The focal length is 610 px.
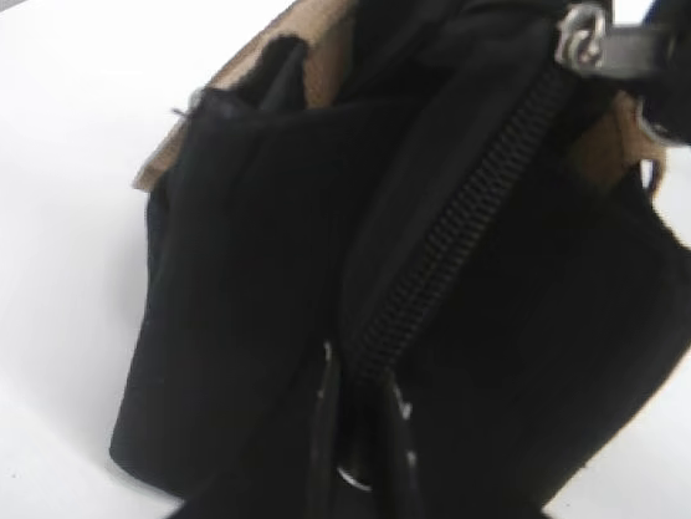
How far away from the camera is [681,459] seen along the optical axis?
254 mm

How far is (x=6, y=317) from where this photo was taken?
0.219 meters

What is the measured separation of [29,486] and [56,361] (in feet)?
0.134

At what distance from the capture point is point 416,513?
68 millimetres

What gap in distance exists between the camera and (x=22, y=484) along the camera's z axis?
0.637 ft

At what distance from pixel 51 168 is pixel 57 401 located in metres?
0.104

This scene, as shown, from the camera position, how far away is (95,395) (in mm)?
214

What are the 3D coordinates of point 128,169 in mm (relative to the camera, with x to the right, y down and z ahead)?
(-96, -40, 270)

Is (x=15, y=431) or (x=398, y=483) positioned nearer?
(x=398, y=483)

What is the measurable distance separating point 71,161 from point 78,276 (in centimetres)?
6.0

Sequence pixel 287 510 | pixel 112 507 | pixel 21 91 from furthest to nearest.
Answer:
pixel 21 91 > pixel 112 507 > pixel 287 510

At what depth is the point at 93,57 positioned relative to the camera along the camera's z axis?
30.0 centimetres

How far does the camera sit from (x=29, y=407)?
206 mm

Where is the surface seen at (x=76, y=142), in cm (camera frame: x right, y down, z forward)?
(-12.0, -5.2, 27.1)

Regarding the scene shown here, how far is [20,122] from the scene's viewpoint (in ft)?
0.880

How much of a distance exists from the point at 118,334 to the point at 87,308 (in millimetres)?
15

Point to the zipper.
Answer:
(466, 224)

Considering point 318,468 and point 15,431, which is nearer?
point 318,468
